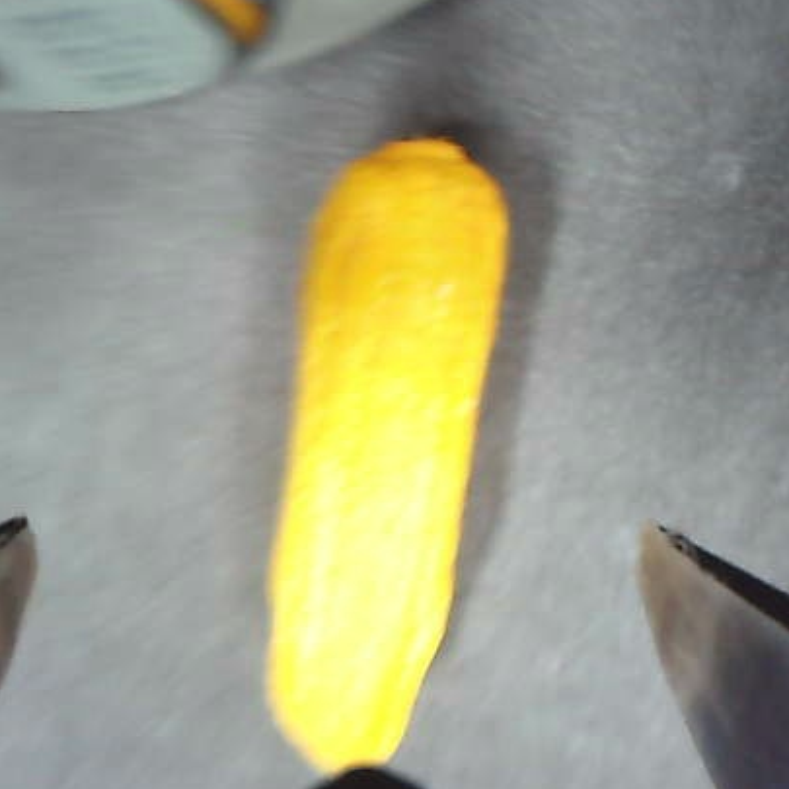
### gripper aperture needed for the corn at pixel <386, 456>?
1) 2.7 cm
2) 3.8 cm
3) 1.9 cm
2

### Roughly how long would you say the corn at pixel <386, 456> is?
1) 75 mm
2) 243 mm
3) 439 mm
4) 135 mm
4

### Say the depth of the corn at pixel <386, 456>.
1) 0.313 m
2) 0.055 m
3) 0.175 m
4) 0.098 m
3

